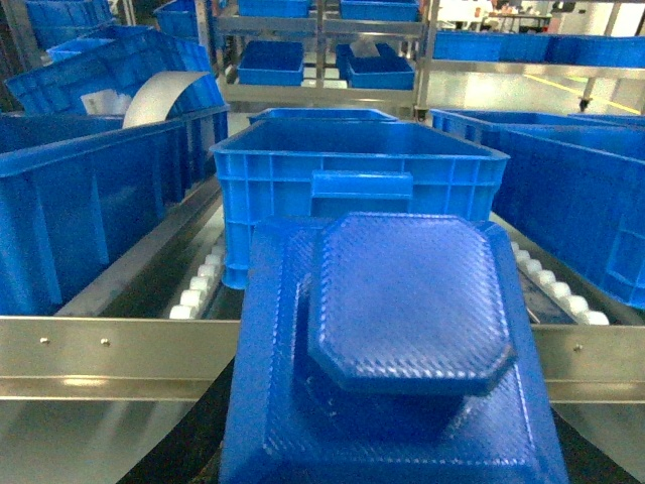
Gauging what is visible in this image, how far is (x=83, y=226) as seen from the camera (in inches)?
18.03

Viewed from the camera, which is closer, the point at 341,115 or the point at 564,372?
the point at 564,372

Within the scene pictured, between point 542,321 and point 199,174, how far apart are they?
759mm

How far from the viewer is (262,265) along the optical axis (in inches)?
2.67

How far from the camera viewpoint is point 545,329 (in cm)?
40.3

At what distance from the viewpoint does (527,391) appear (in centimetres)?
6.6

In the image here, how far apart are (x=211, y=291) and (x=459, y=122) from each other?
29.61 inches

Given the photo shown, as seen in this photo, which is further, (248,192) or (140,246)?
(140,246)

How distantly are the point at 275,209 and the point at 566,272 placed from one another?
0.454 meters

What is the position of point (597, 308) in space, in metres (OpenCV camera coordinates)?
(0.347, 0.073, 0.532)

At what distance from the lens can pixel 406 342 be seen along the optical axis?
0.203 feet

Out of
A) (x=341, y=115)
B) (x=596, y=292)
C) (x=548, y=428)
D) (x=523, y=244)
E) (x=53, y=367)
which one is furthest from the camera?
(x=341, y=115)

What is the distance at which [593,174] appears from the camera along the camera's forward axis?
1.674 feet

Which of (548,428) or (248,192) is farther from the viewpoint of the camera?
(248,192)

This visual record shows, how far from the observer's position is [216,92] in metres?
1.089

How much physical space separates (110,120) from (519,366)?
0.855 meters

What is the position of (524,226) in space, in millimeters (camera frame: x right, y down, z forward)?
(327, -45, 691)

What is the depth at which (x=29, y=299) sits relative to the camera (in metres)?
0.384

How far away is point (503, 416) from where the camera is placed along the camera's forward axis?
0.064 metres

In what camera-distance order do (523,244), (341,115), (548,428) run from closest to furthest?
(548,428) → (523,244) → (341,115)

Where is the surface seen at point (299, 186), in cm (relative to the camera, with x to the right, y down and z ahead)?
(-3.4, -6.9, 42.3)

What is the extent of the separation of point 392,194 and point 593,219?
285mm

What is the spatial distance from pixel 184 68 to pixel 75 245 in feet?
2.030
